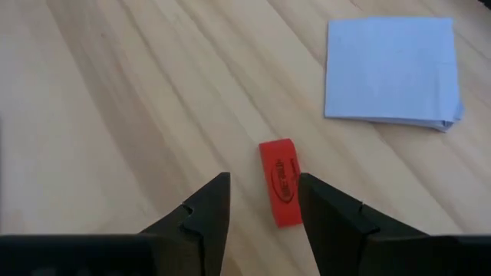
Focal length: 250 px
Q: Assuming the lens faces north, is the pale blue notepad @ (393, 81) east or west of the tiny red eraser @ (278, 153)? Format: JSON
A: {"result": "east"}
Q: Taking error as where the robot ended minus where it should be, in image x increasing rightward: if it should be at the tiny red eraser @ (278, 153) but ended at the pale blue notepad @ (393, 81), is the error positive or negative? Format: JSON
A: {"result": "positive"}
Q: If the gripper ignored the item closer to the image's bottom edge, which of the tiny red eraser @ (278, 153) or the pale blue notepad @ (393, 81) would it pick? Format: JSON
A: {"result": "the pale blue notepad"}
